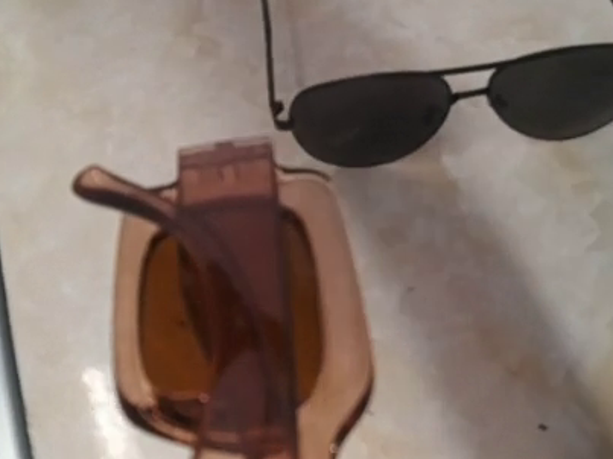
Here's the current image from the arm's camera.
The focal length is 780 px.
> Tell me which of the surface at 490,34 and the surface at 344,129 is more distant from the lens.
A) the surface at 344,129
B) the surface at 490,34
B)
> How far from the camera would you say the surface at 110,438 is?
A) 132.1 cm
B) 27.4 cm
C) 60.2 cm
B)
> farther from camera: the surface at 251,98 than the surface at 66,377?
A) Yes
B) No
A)
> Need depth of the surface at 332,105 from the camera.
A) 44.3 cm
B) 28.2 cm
B)
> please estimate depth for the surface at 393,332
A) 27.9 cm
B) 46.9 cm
A)
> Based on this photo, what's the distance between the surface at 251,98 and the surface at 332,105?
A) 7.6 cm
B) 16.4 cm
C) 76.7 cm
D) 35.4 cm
A)
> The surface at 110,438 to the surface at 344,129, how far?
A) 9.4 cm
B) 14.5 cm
B)
